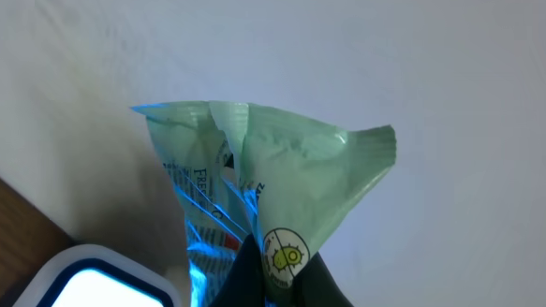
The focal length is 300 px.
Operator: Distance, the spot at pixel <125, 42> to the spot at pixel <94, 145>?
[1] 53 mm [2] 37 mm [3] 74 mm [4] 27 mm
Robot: 3
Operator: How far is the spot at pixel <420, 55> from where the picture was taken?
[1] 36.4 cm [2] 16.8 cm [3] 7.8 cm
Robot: 2
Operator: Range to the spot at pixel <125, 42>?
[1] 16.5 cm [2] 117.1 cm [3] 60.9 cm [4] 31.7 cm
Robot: 1
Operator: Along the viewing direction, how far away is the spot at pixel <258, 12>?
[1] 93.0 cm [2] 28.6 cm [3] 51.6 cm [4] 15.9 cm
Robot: 4
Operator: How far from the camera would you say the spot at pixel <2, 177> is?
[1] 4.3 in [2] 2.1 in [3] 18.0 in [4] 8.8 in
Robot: 4
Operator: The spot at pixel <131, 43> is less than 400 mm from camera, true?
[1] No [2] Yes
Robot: 2
